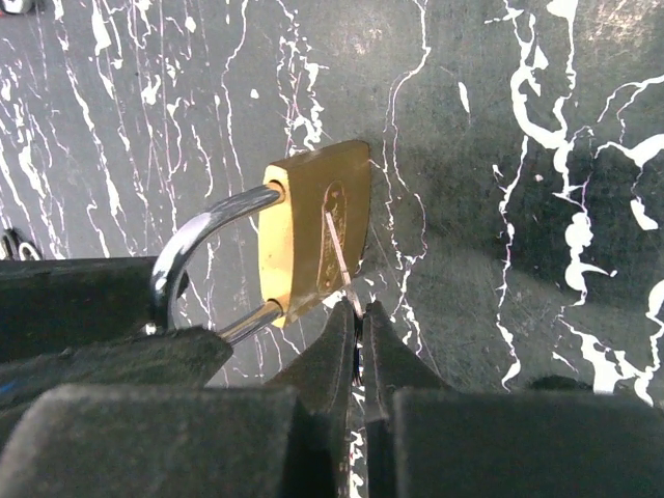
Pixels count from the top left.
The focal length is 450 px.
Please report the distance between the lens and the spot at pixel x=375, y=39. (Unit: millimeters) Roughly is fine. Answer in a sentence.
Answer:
The spot at pixel x=375, y=39 is at a depth of 166 mm.
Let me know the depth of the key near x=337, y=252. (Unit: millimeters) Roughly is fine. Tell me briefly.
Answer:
The camera depth at the key near x=337, y=252 is 187 mm.
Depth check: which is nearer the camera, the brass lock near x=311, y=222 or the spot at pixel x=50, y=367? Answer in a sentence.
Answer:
Of the brass lock near x=311, y=222 and the spot at pixel x=50, y=367, the camera is closer to the spot at pixel x=50, y=367.
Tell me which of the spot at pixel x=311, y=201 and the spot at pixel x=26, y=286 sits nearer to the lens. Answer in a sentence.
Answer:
Looking at the spot at pixel x=311, y=201 and the spot at pixel x=26, y=286, what sits nearer the lens is the spot at pixel x=26, y=286.
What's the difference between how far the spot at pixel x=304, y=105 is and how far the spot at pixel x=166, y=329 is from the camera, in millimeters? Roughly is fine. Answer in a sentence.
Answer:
The spot at pixel x=304, y=105 is farther from the camera than the spot at pixel x=166, y=329 by 58 mm.
